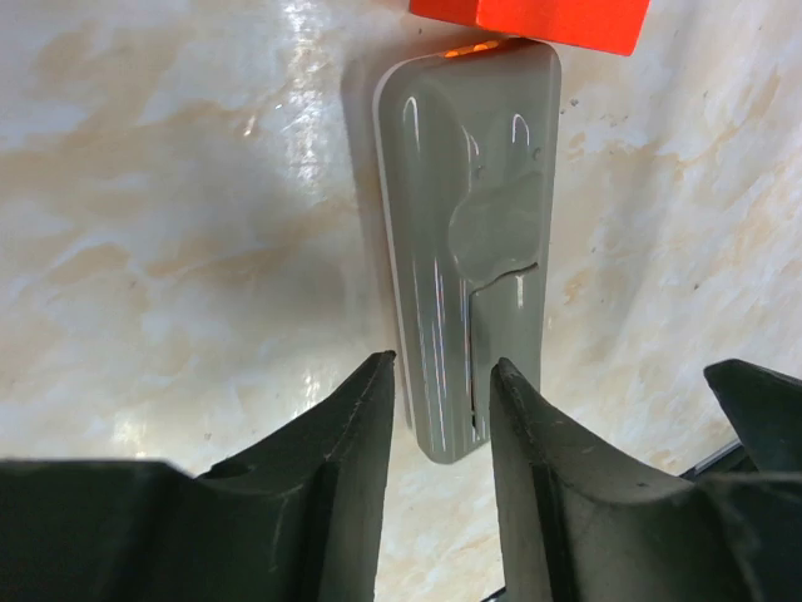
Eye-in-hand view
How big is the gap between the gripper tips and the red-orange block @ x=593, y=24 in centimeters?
9.3 centimeters.
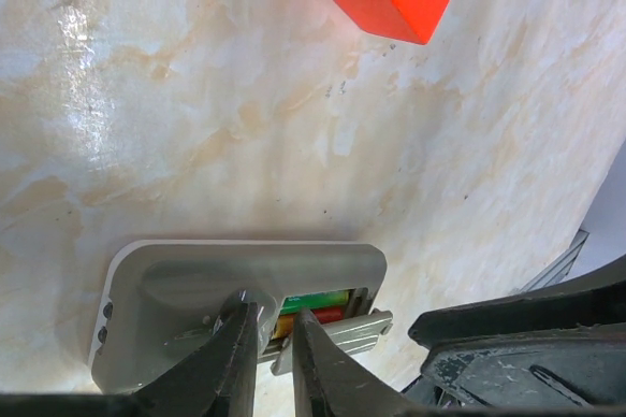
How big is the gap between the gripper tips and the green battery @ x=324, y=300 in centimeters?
4.1 centimeters.
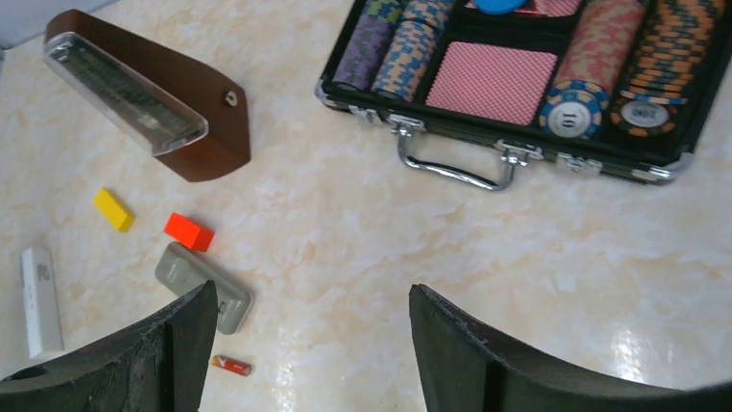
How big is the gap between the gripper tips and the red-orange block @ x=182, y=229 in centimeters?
34.8 centimeters.
